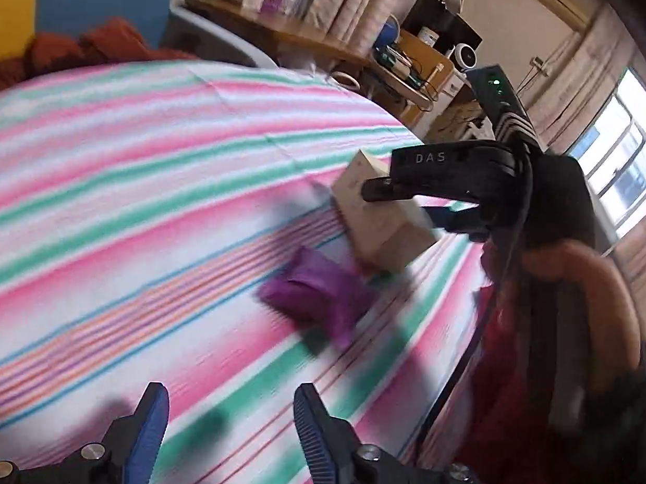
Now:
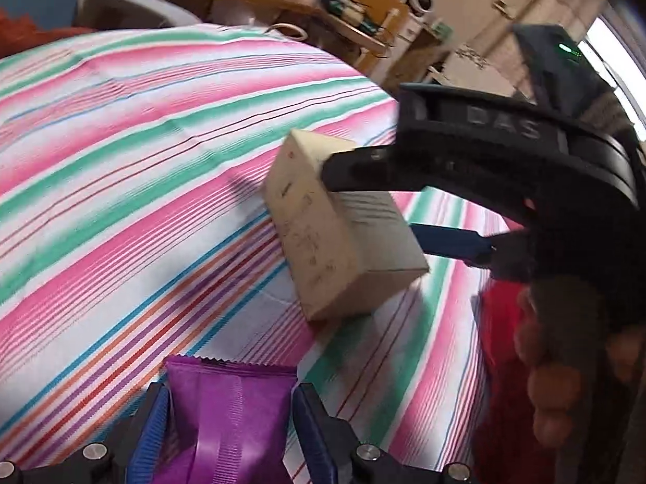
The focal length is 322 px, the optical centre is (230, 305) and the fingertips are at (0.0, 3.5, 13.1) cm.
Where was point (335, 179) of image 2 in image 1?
[367, 194]
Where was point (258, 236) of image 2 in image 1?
[328, 214]
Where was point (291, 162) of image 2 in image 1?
[359, 168]
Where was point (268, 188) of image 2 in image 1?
[338, 185]
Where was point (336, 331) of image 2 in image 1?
[377, 272]
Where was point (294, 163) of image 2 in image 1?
[361, 168]
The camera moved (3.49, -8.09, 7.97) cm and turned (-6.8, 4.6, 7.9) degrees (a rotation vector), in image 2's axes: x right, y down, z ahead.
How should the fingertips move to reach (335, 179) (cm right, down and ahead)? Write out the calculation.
Same point in image 1: (367, 194)
Lens distortion: too large to triangulate
Depth by eye ~ 13.0 cm
Right of the camera ~ 4.7 cm
Down from the camera ~ -5.6 cm
From the fingertips = (right, down, depth) - fingertips = (4.7, -5.6, 13.0) - (0.0, 3.5, 13.1) = (4.7, -9.1, -0.1) cm
Would closing now pinch that exact spot? no
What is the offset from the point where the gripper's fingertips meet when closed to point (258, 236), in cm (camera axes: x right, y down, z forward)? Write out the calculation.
Same point in image 1: (328, 214)
Lens distortion: too large to triangulate
Depth by eye ~ 18.1 cm
Right of the camera = (x - centre x) * depth / focal length = (258 - 230) * 18.1 / 322 = 1.6 cm
Down from the camera = (y - centre y) * depth / focal length = (236 - 305) * 18.1 / 322 = -3.9 cm
From the fingertips = (right, down, depth) - fingertips = (1.6, -3.9, 18.1) - (0.0, 3.5, 13.1) = (1.6, -7.4, 5.0) cm
Would closing now pinch that exact spot? no
